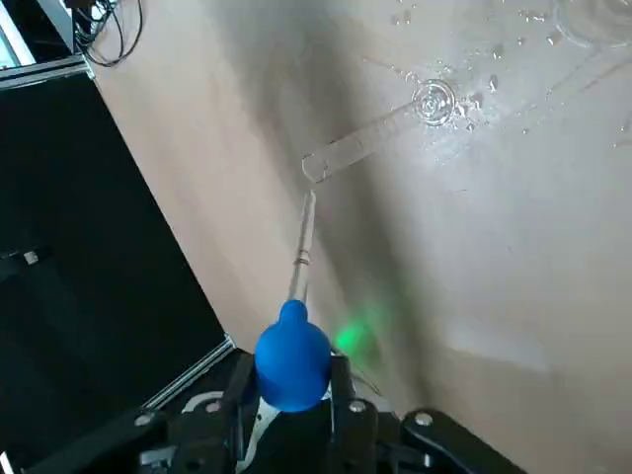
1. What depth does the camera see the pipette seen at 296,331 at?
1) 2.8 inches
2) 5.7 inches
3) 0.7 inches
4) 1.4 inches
2
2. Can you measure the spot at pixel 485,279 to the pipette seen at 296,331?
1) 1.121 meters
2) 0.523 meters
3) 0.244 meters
2
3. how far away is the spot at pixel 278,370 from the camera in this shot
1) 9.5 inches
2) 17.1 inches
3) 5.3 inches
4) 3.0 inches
3
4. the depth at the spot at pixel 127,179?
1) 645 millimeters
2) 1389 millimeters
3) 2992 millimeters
2
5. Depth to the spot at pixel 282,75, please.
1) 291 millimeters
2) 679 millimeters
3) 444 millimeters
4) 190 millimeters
2
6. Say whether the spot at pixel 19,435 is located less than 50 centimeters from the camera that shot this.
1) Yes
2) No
2
